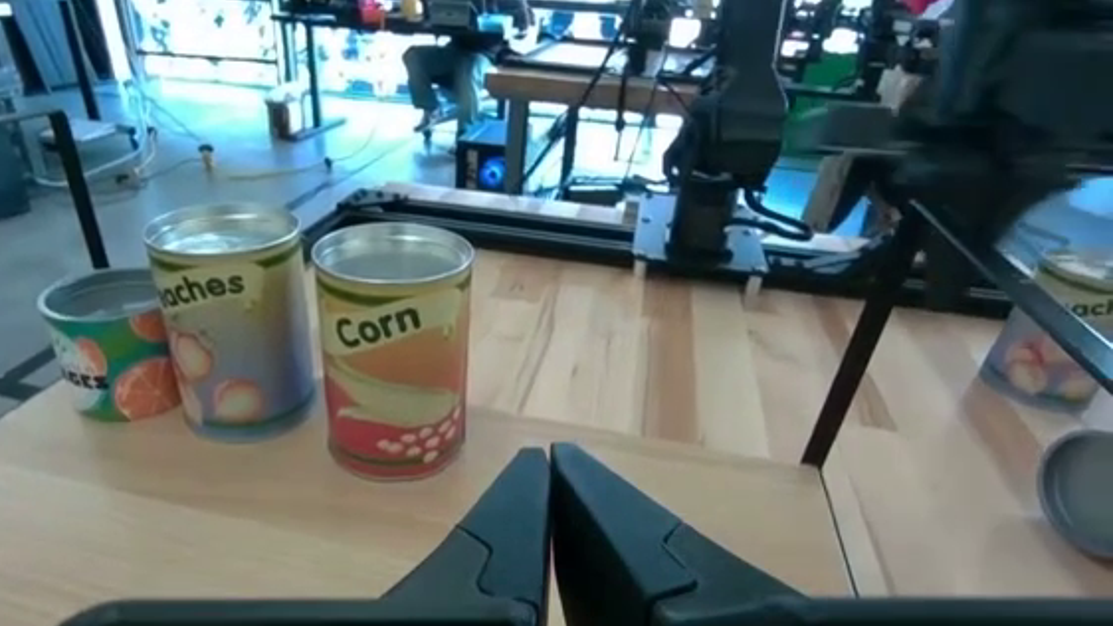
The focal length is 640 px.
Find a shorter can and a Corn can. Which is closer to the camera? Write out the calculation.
Shorter can: at (105, 345), depth ~ 29.9 cm
Corn can: at (391, 353), depth ~ 25.9 cm
Depths: 25.9 < 29.9
Closer to the camera: Corn can
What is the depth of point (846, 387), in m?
0.29
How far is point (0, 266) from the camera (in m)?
2.50
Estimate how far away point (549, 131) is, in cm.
273.5
